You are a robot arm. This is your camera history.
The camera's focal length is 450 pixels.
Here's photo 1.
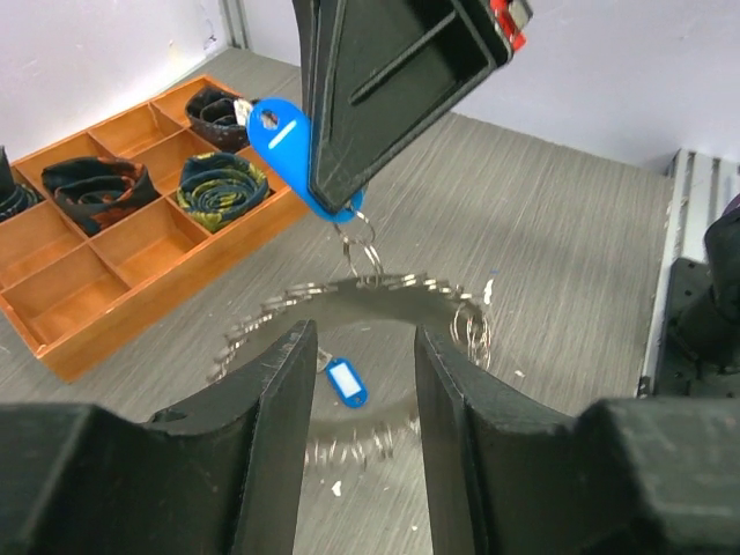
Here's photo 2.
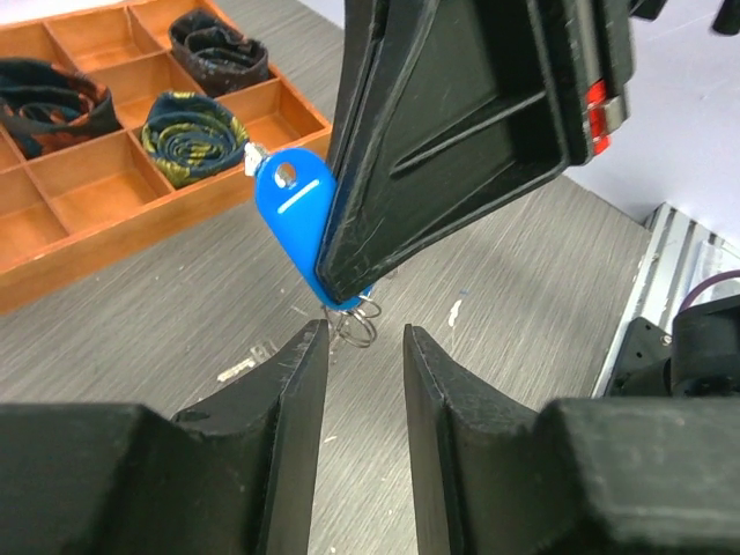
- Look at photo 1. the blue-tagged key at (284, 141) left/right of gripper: left
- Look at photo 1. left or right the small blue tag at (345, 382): left
